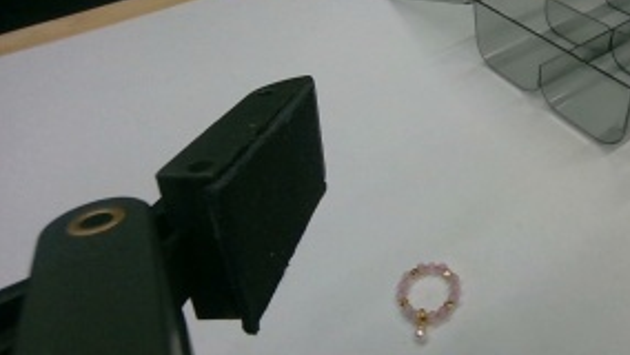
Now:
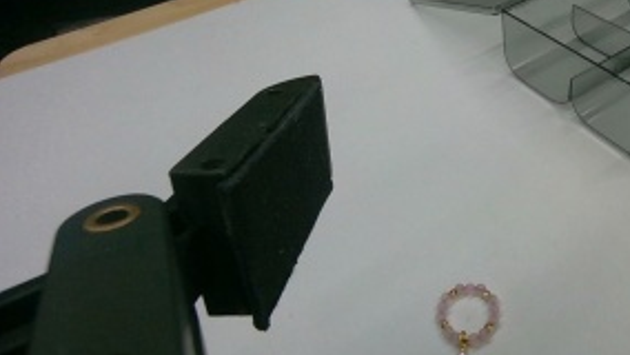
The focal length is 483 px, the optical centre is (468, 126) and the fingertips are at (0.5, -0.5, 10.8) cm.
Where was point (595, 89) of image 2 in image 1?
[565, 77]
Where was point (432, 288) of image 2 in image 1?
[396, 270]
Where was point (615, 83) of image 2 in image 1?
[587, 71]
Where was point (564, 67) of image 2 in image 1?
[536, 56]
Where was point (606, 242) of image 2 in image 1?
[570, 224]
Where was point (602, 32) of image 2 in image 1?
[575, 23]
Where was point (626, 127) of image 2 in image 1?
[594, 113]
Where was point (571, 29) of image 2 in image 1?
[545, 20]
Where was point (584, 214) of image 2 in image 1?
[550, 197]
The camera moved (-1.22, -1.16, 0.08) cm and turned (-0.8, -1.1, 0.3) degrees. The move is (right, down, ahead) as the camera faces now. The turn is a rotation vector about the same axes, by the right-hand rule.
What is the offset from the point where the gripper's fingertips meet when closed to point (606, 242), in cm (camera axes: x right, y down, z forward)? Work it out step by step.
Same point in image 1: (570, 224)
Lens distortion: small
Without the rotation = (570, 224) rotated by (0.8, 1.1, -0.3) degrees = (580, 217)
Disparity in x = 580 − 606 = -26 px
Pixels from centre = 580 − 468 = 112 px
Depth = (focal length × move right − pixels from centre × move ahead) ÷ disparity = (483 × (-1.22) − 112 × 0.08) ÷ (-26) = (-589.26 − 8.96) ÷ (-26) = -598.22 ÷ (-26) = 23.0 cm
Right of the camera = (x − centre x) × depth ÷ focal length = (606 − 468) × 23.0 ÷ 483 = 6.6 cm
Down from the camera = (y − centre y) × depth ÷ focal length = (242 − 126) × 23.0 ÷ 483 = 5.5 cm
From the fingertips = (right, down, depth) − fingertips = (6.6, 5.5, 23.0) − (0.5, -0.5, 10.8) = (6.1, 6.0, 12.2) cm
Between the fingers? no
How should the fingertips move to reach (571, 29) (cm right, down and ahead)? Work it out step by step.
Same point in image 1: (545, 20)
Lens distortion: small
Without the rotation = (545, 20) rotated by (0.8, 1.1, -0.3) degrees = (554, 12)
Disparity in x = 554 − 571 = -17 px
Pixels from centre = 554 − 468 = 86 px
Depth = (focal length × move right − pixels from centre × move ahead) ÷ disparity = (483 × (-1.22) − 86 × 0.08) ÷ (-17) = (-589.26 − 6.88) ÷ (-17) = -596.14 ÷ (-17) = 35.1 cm
Right of the camera = (x − centre x) × depth ÷ focal length = (571 − 468) × 35.1 ÷ 483 = 7.5 cm
Down from the camera = (y − centre y) × depth ÷ focal length = (29 − 126) × 35.1 ÷ 483 = -7.0 cm
From the fingertips = (right, down, depth) − fingertips = (7.5, -7.0, 35.1) − (0.5, -0.5, 10.8) = (7.0, -6.5, 24.3) cm
Between the fingers? no
